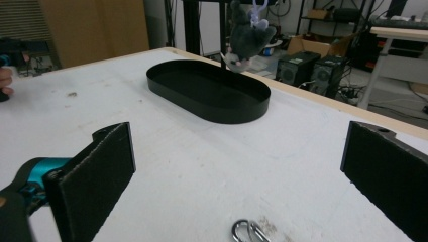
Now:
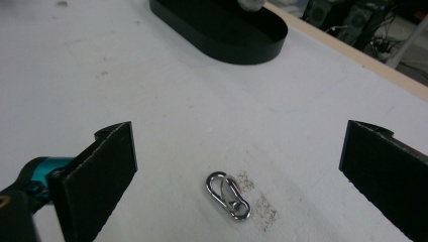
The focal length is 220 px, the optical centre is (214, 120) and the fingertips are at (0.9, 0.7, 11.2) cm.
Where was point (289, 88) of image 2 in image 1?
[283, 137]
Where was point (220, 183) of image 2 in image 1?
[246, 230]
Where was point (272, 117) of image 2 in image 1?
[275, 164]
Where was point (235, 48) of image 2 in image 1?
[231, 111]
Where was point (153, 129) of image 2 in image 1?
[172, 190]
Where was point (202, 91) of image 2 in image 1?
[209, 150]
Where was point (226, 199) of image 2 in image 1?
out of view
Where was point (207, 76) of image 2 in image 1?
[210, 137]
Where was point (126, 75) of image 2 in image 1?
[138, 146]
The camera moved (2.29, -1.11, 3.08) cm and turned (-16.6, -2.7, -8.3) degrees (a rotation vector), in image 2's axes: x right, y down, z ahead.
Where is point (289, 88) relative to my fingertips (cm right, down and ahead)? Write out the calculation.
In image 1: (283, 137)
Lens distortion: small
With the camera's turn undone = (283, 137) rotated by (16.6, 2.7, 8.3) degrees = (297, 83)
Parallax in x = 297 - 289 = 8 px, too small to triangulate
Estimated depth ~ 29.7 cm
Right of the camera = (x - centre x) * depth / focal length = (289 - 214) * 29.7 / 220 = 10.1 cm
Down from the camera = (y - centre y) * depth / focal length = (88 - 120) * 29.7 / 220 = -4.3 cm
Offset = (right, down, depth) - fingertips = (10.1, -4.3, 29.7) - (0.9, 0.7, 11.2) = (9.2, -5.0, 18.5) cm
Between the fingers? no
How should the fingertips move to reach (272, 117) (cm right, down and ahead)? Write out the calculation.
In image 1: (275, 164)
Lens distortion: small
With the camera's turn undone = (275, 164) rotated by (16.6, 2.7, 8.3) degrees = (283, 109)
Parallax in x = 283 - 272 = 11 px
Pixels from centre = 283 - 214 = 69 px
Depth = (focal length * move right - pixels from centre * move ahead) / parallax = (220 * 2.29 - 69 * 3.08) / 11 = (503.8 - 212.52) / 11 = 291.28 / 11 = 26.5 cm
Right of the camera = (x - centre x) * depth / focal length = (272 - 214) * 26.5 / 220 = 7.0 cm
Down from the camera = (y - centre y) * depth / focal length = (117 - 120) * 26.5 / 220 = -0.4 cm
Offset = (right, down, depth) - fingertips = (7.0, -0.4, 26.5) - (0.9, 0.7, 11.2) = (6.1, -1.1, 15.3) cm
Between the fingers? no
